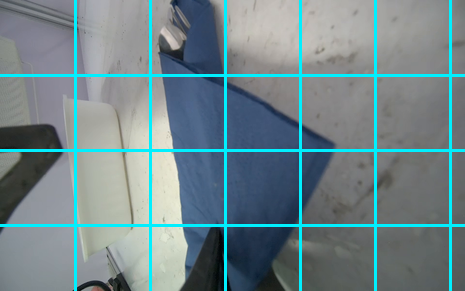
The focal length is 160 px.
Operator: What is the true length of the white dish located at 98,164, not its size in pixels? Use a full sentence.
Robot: The estimate for the length of the white dish located at 98,164 is 8.3 in.
